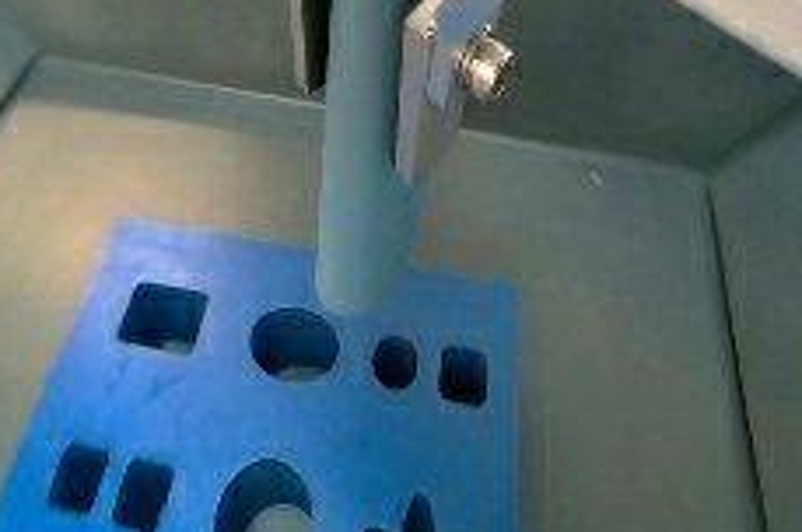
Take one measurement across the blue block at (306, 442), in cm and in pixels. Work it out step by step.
True size: about 22.7 cm
Edges: (26, 442), (516, 442)
Apparent size = 516 - 26 = 490 px
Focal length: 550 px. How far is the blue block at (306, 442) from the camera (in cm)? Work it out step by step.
Distance from the camera = focal length * true size / apparent size = 550 * 22.7 / 490 = 25.5 cm
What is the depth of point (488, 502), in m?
0.23
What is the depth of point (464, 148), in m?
0.40
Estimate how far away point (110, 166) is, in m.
0.41
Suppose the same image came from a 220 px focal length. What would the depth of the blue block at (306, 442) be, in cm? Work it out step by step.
Distance from the camera = focal length * true size / apparent size = 220 * 22.7 / 490 = 10.2 cm
